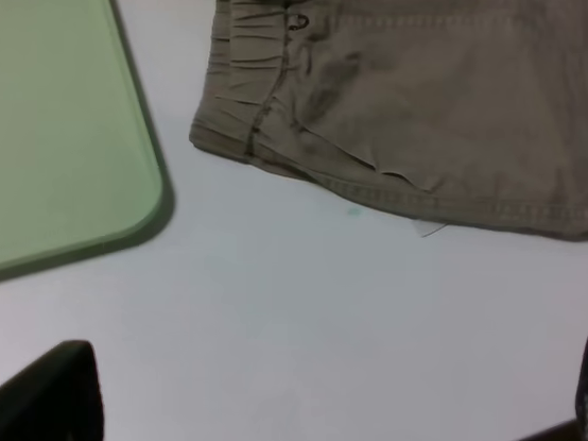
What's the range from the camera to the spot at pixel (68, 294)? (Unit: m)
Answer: 0.377
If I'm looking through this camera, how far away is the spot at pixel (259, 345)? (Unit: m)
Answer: 0.366
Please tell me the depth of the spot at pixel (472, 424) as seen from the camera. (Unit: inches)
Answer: 13.7
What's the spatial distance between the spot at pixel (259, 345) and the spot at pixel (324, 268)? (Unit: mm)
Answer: 62
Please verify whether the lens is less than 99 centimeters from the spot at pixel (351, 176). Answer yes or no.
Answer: yes
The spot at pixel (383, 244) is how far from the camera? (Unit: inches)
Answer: 15.9
